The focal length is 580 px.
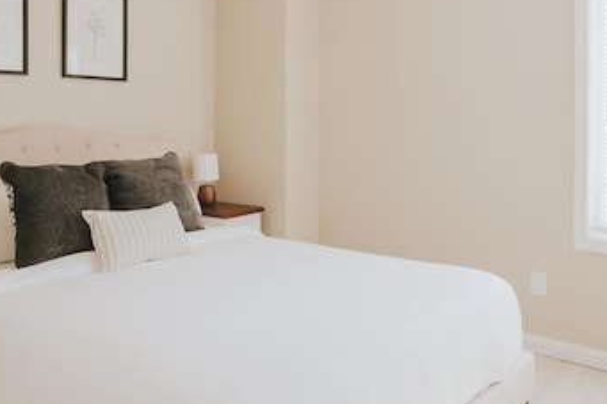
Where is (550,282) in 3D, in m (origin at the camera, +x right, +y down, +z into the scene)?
(1.37, 0.44, 3.40)

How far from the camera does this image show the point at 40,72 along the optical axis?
3.21 m

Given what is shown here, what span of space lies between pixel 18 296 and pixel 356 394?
1319mm

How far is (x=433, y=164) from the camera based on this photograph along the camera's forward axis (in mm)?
3739

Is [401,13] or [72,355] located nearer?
[72,355]

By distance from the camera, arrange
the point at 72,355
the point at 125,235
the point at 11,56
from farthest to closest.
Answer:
the point at 11,56 > the point at 125,235 > the point at 72,355

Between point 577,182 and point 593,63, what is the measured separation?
641mm

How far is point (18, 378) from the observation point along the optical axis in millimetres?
1712

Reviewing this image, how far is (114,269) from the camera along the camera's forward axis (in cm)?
244

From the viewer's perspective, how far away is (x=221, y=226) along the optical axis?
361 centimetres

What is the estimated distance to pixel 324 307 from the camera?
2.01m

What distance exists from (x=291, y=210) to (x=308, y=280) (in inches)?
69.1

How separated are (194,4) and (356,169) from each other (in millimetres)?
1691

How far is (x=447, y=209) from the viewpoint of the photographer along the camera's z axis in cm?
372

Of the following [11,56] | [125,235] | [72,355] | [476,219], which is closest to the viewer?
[72,355]

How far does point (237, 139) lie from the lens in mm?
4244

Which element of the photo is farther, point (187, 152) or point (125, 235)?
point (187, 152)

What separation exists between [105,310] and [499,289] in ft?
4.95

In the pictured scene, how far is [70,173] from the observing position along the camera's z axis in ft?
8.68

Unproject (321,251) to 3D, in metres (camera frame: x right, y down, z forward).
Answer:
(0.08, 0.24, 2.86)

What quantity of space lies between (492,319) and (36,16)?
2.83 m

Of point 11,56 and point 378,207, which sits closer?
point 11,56

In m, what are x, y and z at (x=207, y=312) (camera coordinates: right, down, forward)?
(-0.32, 0.36, 1.93)
